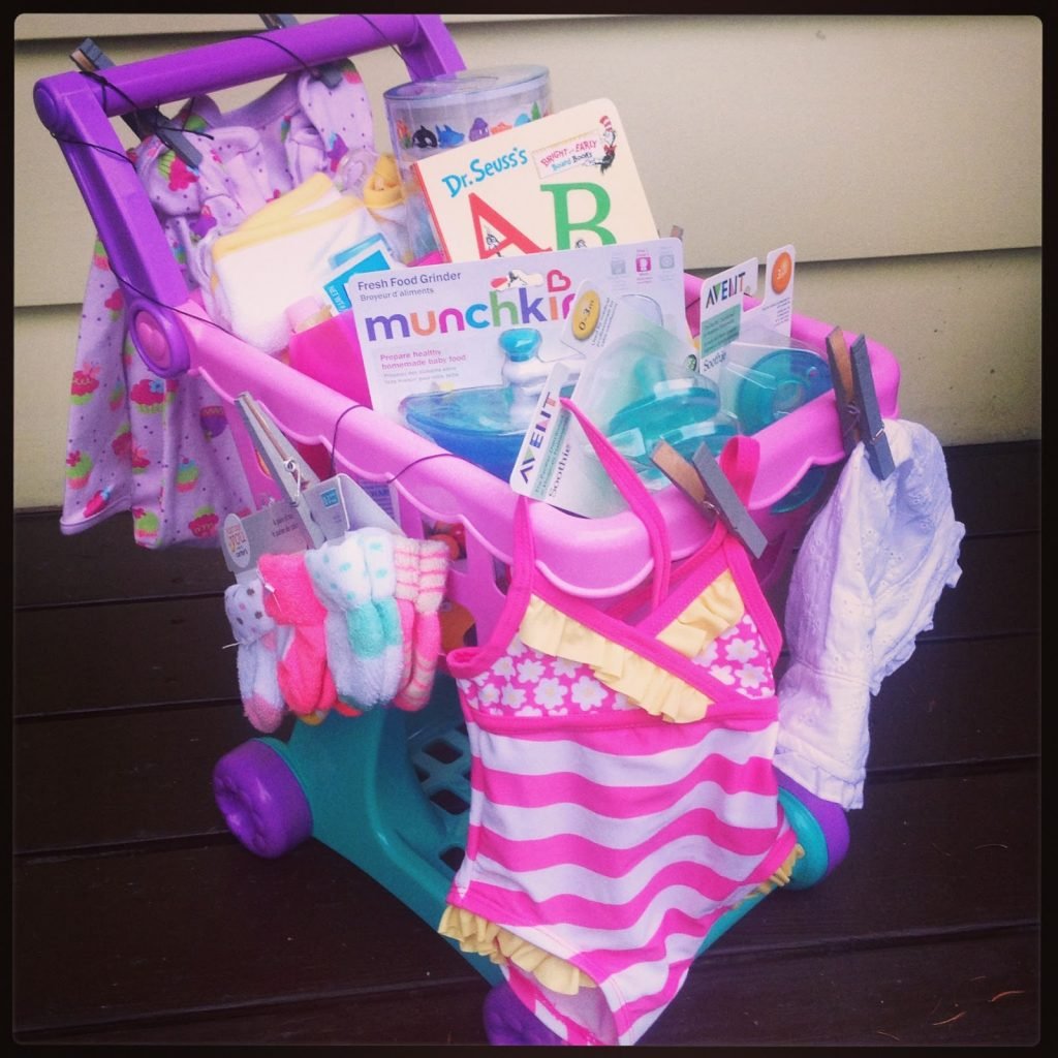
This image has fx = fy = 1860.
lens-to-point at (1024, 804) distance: 1145 mm.
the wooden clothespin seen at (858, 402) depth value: 910 mm.
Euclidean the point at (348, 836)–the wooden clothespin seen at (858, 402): 410 mm.
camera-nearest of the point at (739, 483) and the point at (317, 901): The point at (739, 483).
